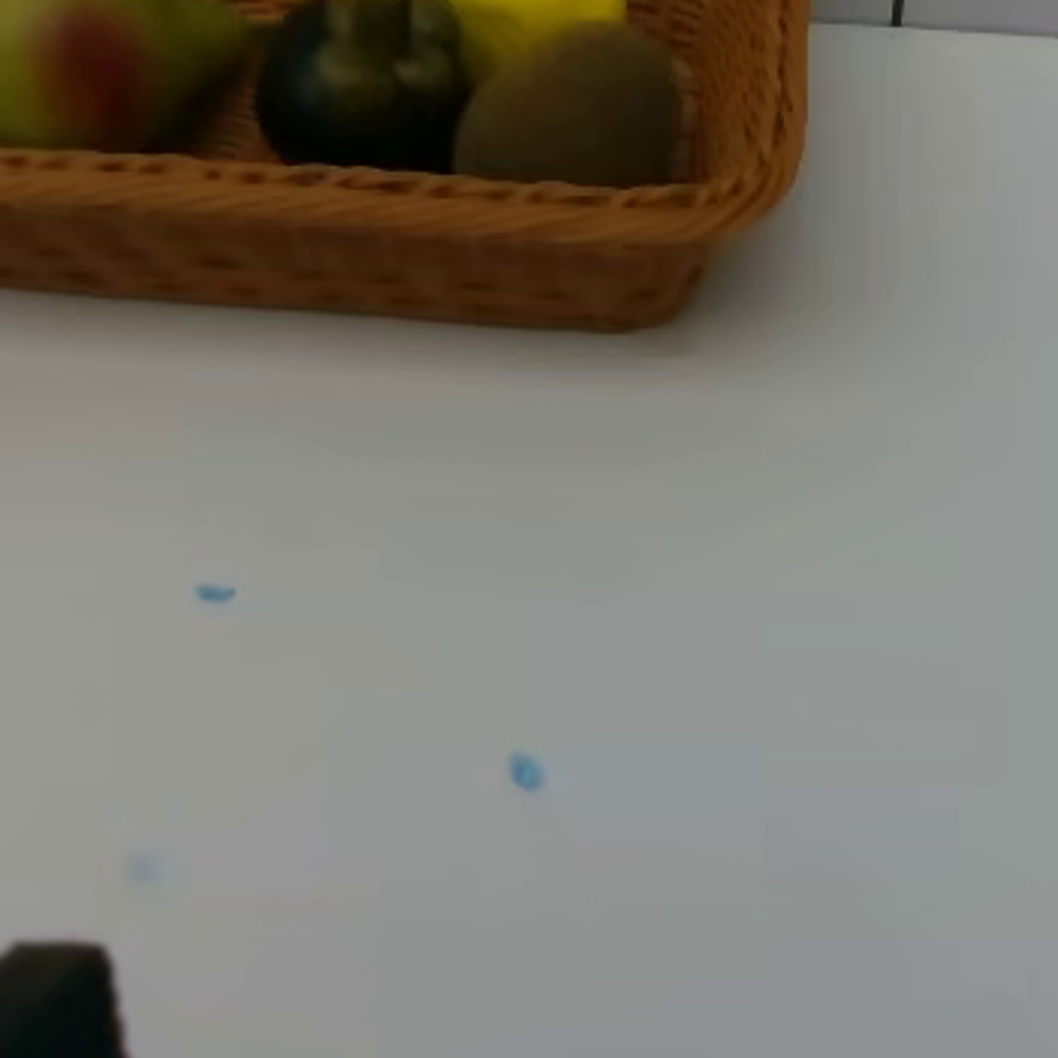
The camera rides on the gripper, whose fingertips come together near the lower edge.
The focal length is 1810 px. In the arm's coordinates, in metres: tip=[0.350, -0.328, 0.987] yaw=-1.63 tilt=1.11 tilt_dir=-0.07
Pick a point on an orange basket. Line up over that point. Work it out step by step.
Orange basket: pixel (311, 227)
Going straight down, the gripper lands: below the image
Error right in the image ~ -0.123 m
Error up in the image ~ 0.354 m
Image right, in the arm's axes = (cos(yaw), sin(yaw)) = (cos(-1.63), sin(-1.63)) = (-0.059, -0.998)
Image up, in the arm's axes = (-sin(yaw), cos(yaw)) = (0.998, -0.059)
Move = error right * image right + error up * image up = -0.123 * (-0.059, -0.998) + 0.354 * (0.998, -0.059) = (0.361, 0.102) m
Target = tip + move = (0.350, -0.328) + (0.361, 0.102) = (0.711, -0.226) m
Distance to move = sqrt(0.361**2 + 0.102**2) = 0.375 m
Already lined up (within 0.02 m)? 0.375 >= 0.02, so no
